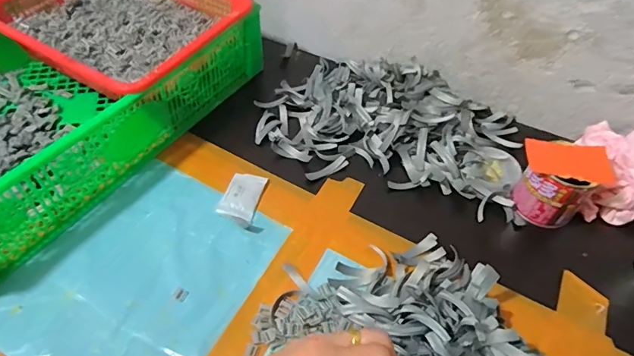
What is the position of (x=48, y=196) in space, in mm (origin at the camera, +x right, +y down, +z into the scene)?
(-275, 19, 426)

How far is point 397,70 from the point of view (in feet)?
1.908

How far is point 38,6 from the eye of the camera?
23.11 inches

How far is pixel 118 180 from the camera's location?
494 millimetres

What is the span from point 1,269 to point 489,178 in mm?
525

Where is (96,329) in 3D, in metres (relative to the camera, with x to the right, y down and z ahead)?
(-0.198, 0.136, 0.373)

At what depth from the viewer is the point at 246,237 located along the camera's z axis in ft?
1.478

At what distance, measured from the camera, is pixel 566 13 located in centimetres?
50.1

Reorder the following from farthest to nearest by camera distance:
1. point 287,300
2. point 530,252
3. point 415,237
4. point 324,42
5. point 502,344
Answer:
1. point 324,42
2. point 530,252
3. point 415,237
4. point 287,300
5. point 502,344

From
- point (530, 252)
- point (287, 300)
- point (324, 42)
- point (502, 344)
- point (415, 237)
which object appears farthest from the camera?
point (324, 42)

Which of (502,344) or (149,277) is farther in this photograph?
(149,277)

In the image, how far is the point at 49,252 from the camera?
0.425m

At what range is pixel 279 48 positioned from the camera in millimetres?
700

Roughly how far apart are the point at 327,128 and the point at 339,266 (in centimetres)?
20.8

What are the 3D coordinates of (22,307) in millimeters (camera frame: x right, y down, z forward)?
(-276, 121, 385)

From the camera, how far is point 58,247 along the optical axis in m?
0.430

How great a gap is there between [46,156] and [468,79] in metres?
0.513

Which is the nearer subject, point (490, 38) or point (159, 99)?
point (159, 99)

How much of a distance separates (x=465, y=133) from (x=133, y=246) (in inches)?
16.06

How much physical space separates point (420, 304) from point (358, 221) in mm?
118

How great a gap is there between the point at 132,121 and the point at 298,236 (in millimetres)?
227

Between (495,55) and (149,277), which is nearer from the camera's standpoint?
(149,277)

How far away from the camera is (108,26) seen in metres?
0.604
